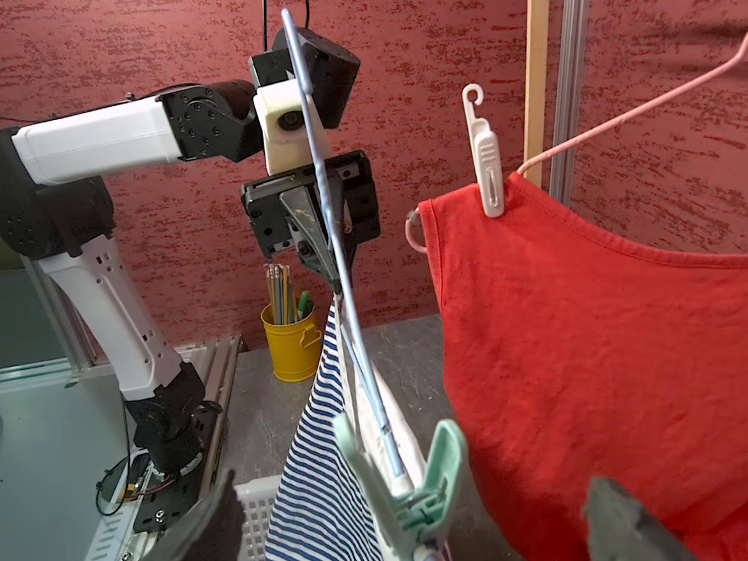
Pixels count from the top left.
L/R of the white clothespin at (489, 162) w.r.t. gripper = Right.
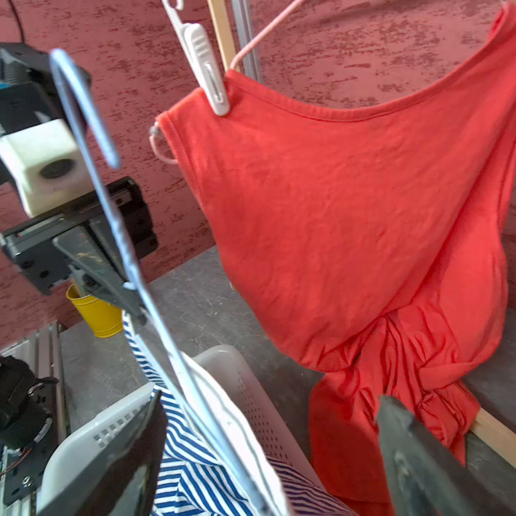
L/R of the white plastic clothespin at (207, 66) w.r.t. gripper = Left.
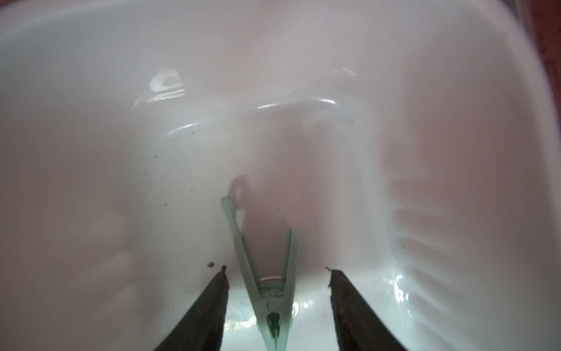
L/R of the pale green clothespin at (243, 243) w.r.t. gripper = Left.
